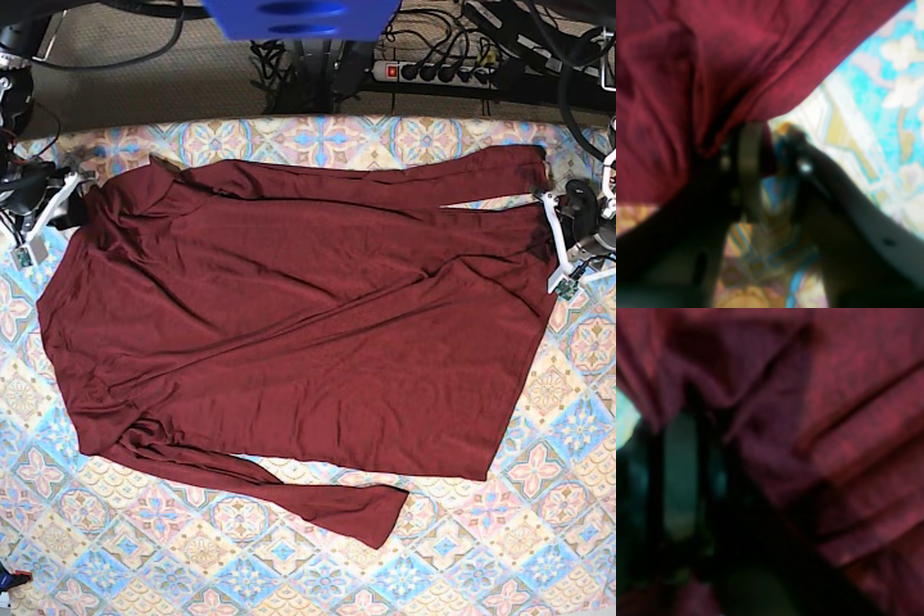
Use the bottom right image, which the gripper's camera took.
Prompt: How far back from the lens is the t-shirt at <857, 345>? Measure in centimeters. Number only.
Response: 10.4

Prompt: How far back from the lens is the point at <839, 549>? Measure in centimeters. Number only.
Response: 12.0

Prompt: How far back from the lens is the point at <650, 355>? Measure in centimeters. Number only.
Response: 9.8

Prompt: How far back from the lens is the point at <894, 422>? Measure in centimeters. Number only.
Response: 11.1

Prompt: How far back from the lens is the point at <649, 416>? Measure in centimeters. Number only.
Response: 10.0

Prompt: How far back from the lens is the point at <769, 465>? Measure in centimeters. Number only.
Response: 11.1

